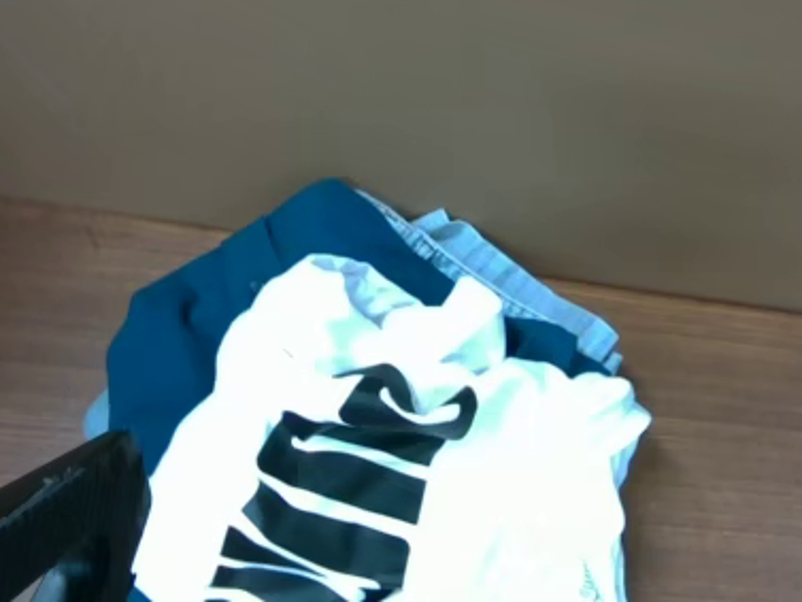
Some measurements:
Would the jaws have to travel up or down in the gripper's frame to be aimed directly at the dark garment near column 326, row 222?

down

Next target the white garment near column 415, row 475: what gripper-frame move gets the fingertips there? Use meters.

left: 0.034 metres; down: 0.184 metres; forward: 0.173 metres

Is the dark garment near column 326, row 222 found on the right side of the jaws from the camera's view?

no

